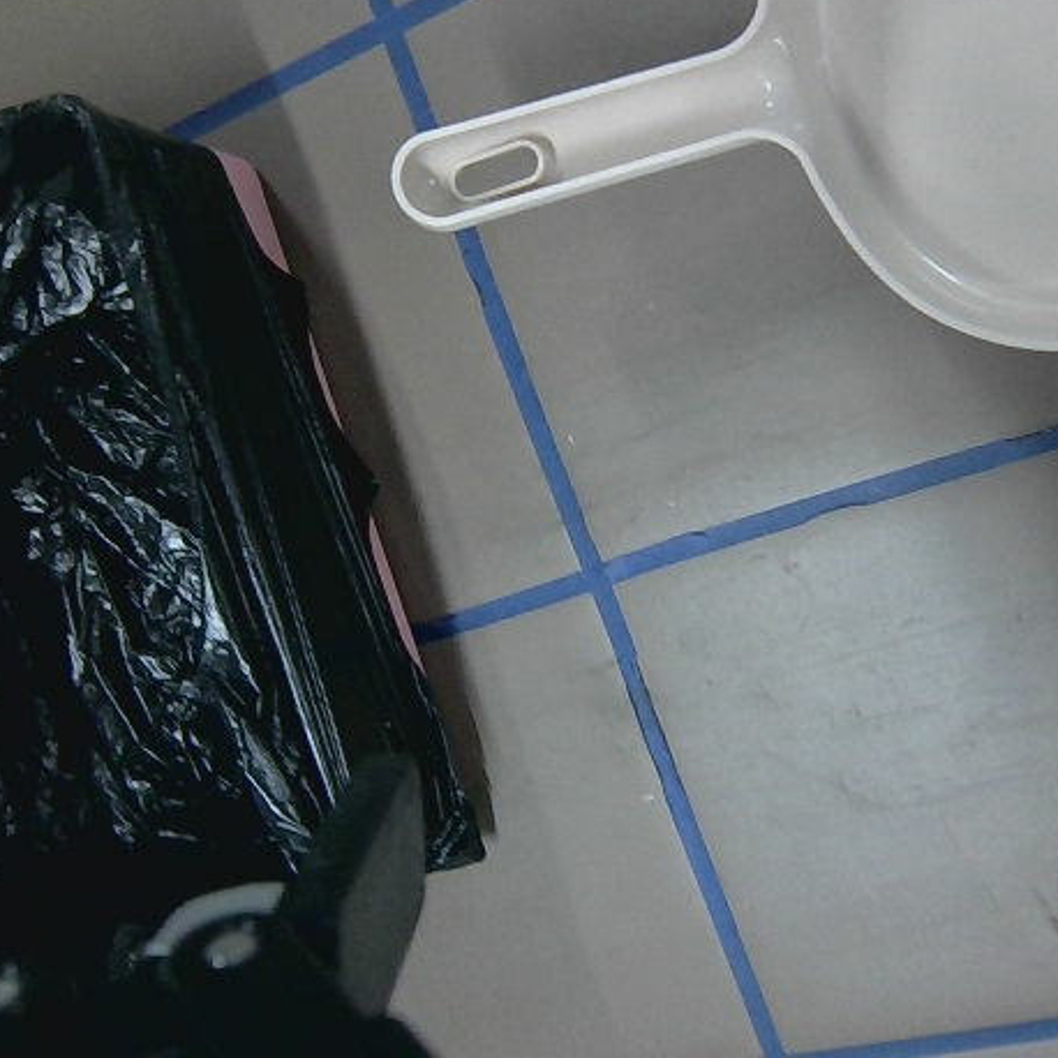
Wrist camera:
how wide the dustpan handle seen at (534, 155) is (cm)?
3 cm

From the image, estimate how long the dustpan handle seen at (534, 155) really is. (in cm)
13 cm

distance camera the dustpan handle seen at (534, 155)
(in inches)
14 in

